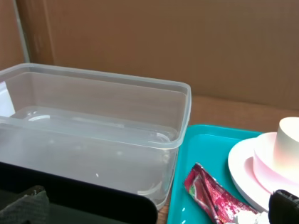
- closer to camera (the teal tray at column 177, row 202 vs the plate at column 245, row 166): the teal tray
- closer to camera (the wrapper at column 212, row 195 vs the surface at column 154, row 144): the surface at column 154, row 144
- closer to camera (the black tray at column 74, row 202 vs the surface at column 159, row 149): the surface at column 159, row 149
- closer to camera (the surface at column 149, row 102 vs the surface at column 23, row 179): the surface at column 23, row 179
